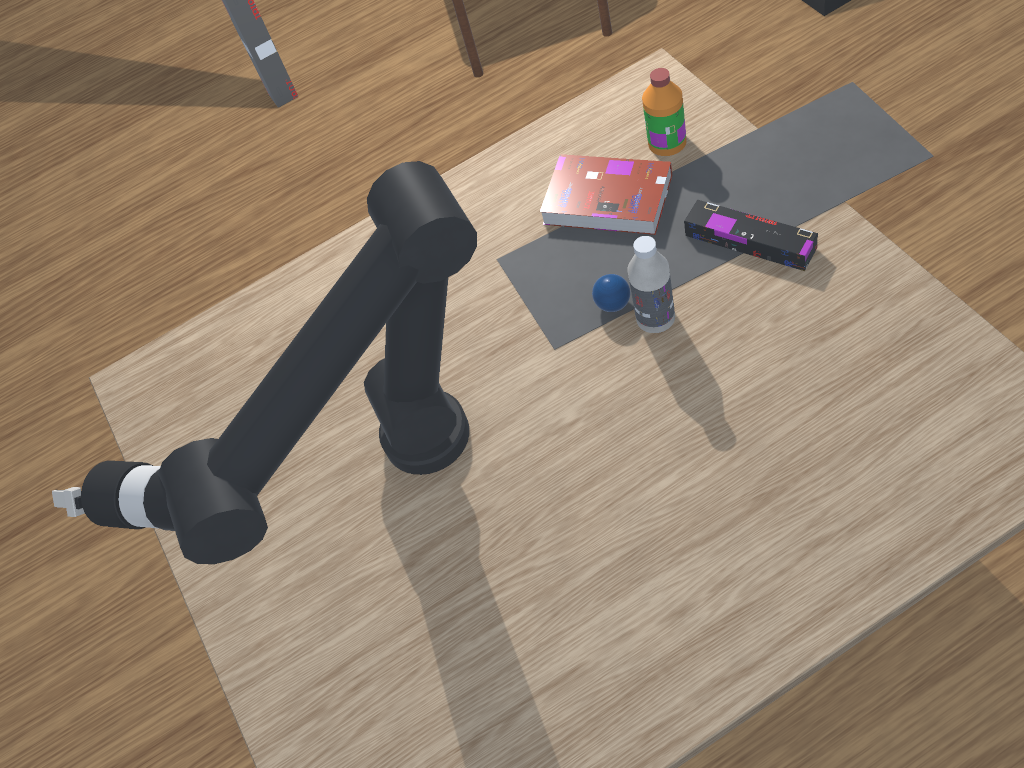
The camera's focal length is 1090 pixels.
I'd like the distance from the camera to the bottle at (664, 114). Answer in metres. Round it.
Answer:
1.7 m
Estimate the distance from the camera to point (707, 206). Answer in metres. Round it.
Answer:
1.7 m
What's the depth to the box at (751, 235) in metres? Round it.
Answer:
1.6 m
Say the depth of the ball at (611, 293). Answer in metres. Round it.
Answer:
1.6 m
what depth is the book at (607, 194) at
Answer in metres. Round it.
Answer:
1.7 m
In terms of distance to the camera, which is greater: point (705, 234) or point (714, 37)?
Answer:
Point (714, 37)
Which has the larger depth value, point (166, 732) or point (128, 175)?
Answer:
Point (128, 175)
How far off is point (431, 448) from whoever took this picture in metres? Round it.
Answer:
1.5 m
